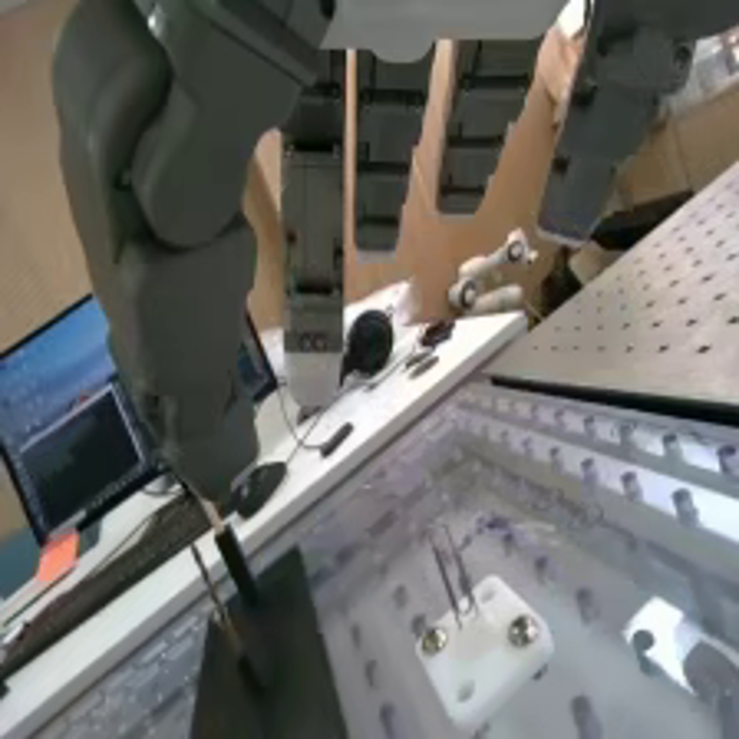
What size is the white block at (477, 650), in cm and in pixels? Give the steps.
Real size ≈ 3.8 cm
Edge pixels: (442, 613), (514, 690)
Size in pixels = √((514 − 442)² + (690 − 613)²) = 105 px
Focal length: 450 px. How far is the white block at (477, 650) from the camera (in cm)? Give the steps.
Distance from the camera = focal length × real size / size in pixels = 450 × 3.8 / 105 = 16.3 cm
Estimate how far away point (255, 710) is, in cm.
19.9
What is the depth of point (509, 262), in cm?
273.4
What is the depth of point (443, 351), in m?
0.83
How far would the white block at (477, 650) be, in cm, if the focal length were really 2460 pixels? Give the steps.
Distance from the camera = focal length × real size / size in pixels = 2460 × 3.8 / 105 = 89.0 cm
